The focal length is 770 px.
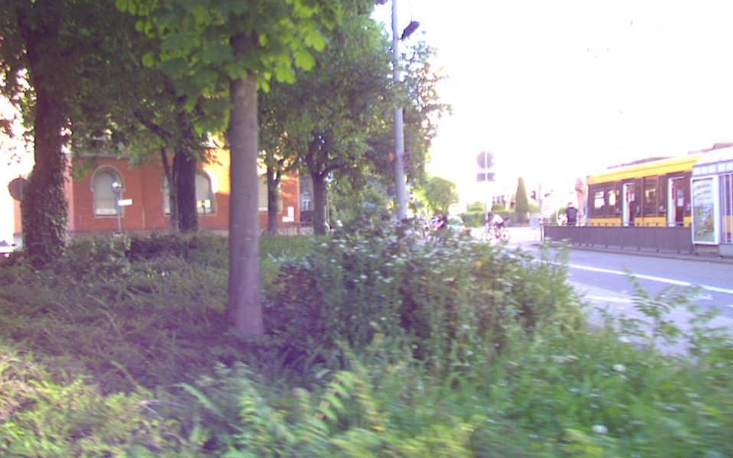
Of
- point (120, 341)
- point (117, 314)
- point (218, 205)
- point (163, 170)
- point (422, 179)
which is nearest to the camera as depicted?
point (120, 341)

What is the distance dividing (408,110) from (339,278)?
967 cm

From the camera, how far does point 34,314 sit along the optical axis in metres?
6.61

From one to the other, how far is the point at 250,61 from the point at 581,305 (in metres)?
3.78

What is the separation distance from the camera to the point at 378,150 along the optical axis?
31.5 meters

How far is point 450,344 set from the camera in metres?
6.89

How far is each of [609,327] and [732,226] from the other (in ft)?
53.0

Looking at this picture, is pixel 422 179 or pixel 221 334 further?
pixel 422 179

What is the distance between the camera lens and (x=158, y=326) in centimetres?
674

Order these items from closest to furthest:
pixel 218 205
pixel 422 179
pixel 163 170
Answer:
pixel 422 179
pixel 163 170
pixel 218 205

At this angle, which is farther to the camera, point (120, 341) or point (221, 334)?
point (120, 341)

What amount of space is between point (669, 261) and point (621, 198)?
11.9 m

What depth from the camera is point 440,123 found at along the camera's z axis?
33.2 metres

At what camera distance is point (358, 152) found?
83.9 feet

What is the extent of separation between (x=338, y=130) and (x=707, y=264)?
35.6ft

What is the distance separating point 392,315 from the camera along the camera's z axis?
5637 mm

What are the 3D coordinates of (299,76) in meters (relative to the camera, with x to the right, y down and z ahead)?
(-0.55, -1.20, 6.17)

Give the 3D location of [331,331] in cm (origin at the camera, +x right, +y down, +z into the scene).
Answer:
(-28, 77, 592)

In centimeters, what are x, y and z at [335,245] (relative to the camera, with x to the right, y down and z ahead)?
(-27, 14, 664)

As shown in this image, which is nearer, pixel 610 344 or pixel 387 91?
pixel 610 344

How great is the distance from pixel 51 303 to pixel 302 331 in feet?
8.38

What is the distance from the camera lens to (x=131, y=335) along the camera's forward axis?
6440 millimetres

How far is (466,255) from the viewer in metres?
5.81
